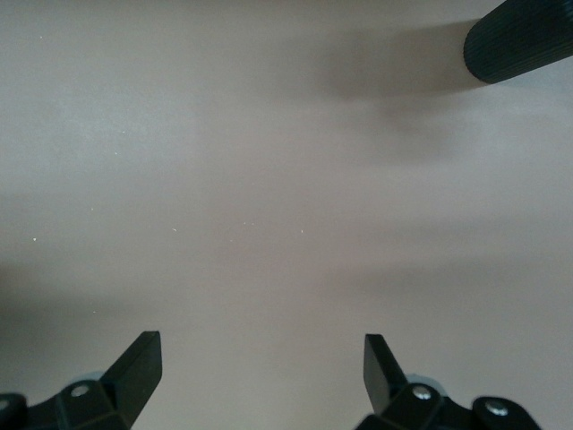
How far must the end effector move forward until its tips are level with the dark ribbed cylinder? [centimetres] Round it. Write numbers in words.
Twenty-five centimetres.
Looking at the gripper, is the dark ribbed cylinder off to its left or its right?
Right.
How much up or down, in gripper terms, separates the jaws' aim from the dark ribbed cylinder? [centimetres] Round it. Write numbers in words.
Up twenty-four centimetres.
